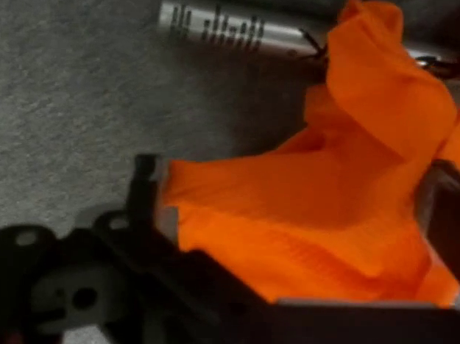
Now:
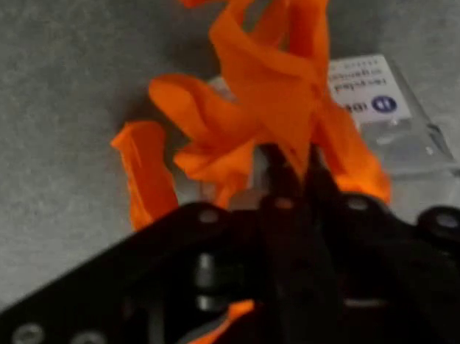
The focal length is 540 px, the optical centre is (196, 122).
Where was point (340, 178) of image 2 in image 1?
moved
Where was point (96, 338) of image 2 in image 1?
on the gripper
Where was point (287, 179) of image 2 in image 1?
on the gripper
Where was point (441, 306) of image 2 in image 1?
on the gripper
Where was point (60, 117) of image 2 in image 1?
hidden
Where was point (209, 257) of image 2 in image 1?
on the gripper
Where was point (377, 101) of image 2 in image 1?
hidden
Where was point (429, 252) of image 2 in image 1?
on the gripper
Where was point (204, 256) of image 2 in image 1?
on the gripper
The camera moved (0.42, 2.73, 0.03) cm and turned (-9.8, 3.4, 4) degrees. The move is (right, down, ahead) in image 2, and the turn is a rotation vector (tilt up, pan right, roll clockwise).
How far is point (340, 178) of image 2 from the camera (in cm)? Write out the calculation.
In image 1: it moved, so can't triangulate
Depth: about 16.1 cm
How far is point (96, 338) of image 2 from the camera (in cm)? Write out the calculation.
In image 1: it moves with the camera, so can't triangulate
Depth: about 8.6 cm
